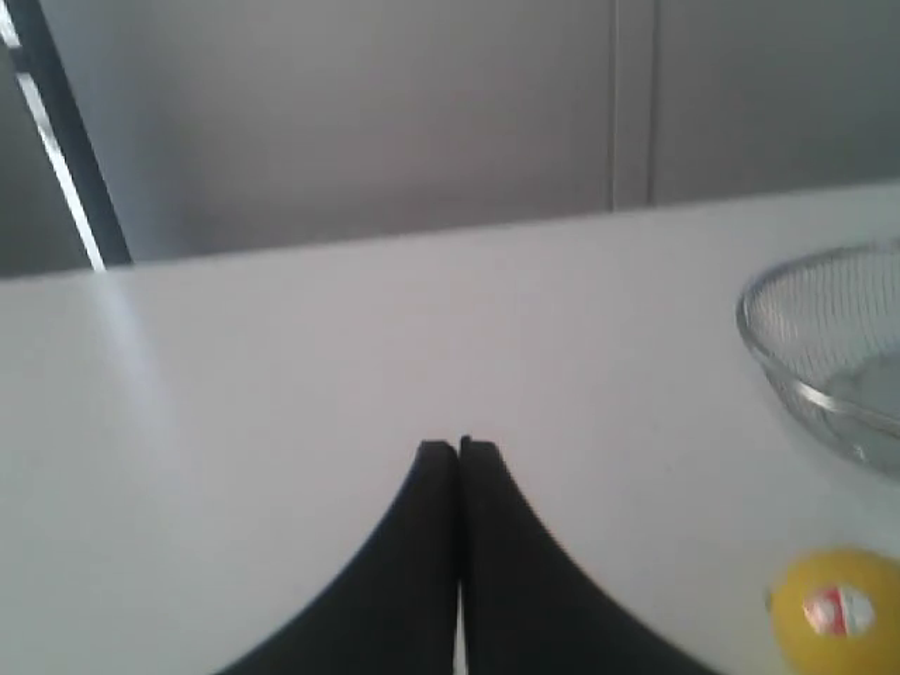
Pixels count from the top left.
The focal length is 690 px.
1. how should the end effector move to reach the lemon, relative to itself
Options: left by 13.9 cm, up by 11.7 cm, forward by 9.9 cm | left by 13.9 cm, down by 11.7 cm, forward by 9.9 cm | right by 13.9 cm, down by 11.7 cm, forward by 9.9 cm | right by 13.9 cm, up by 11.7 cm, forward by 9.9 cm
right by 13.9 cm, down by 11.7 cm, forward by 9.9 cm
